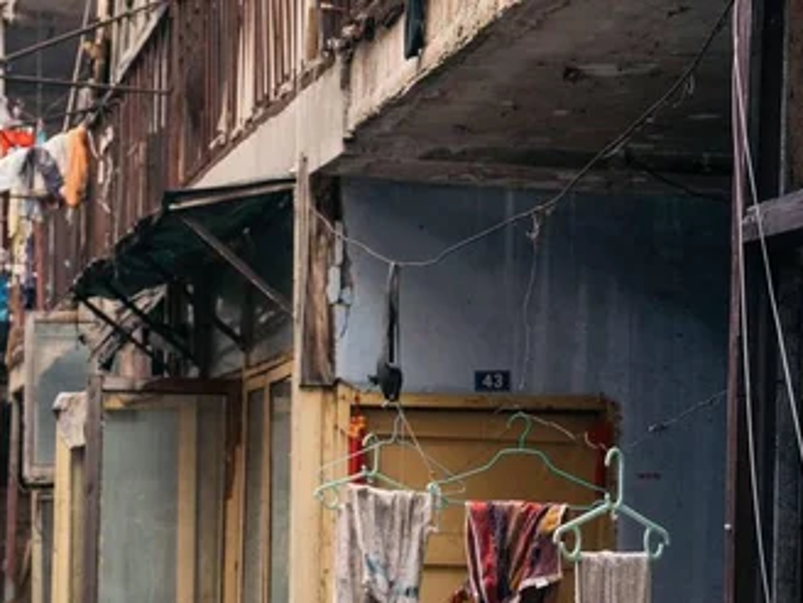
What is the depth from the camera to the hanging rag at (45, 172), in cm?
1401.6
